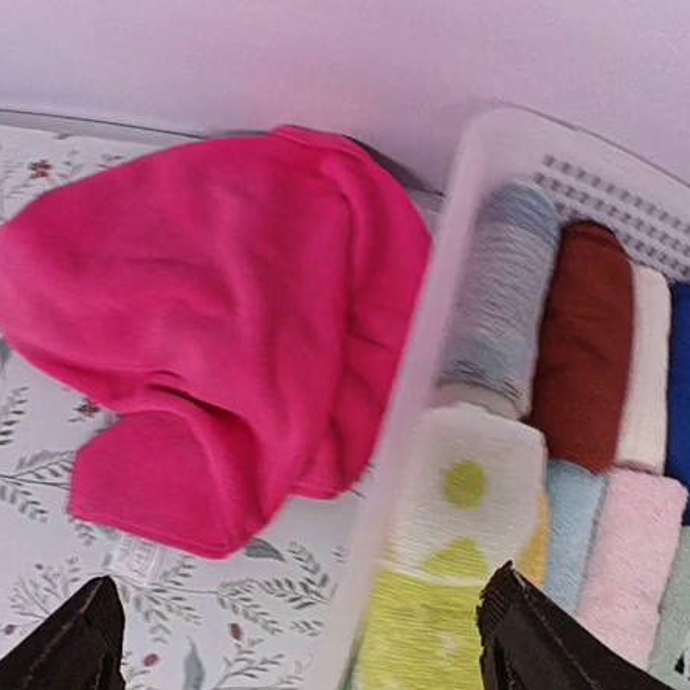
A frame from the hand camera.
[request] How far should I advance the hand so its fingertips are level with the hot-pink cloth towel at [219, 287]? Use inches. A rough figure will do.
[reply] roughly 8 in
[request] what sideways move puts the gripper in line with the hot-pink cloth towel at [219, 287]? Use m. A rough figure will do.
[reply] 0.04 m to the left
